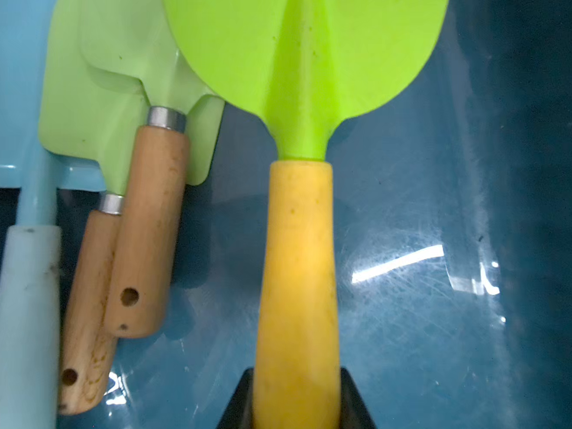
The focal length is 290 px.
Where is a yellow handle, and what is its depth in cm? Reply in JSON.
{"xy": [298, 258], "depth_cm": 7.1}
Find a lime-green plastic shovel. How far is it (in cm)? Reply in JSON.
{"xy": [302, 56], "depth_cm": 7.3}
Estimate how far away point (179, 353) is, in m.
0.155
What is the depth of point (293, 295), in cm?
7.1
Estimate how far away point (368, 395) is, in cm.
15.2
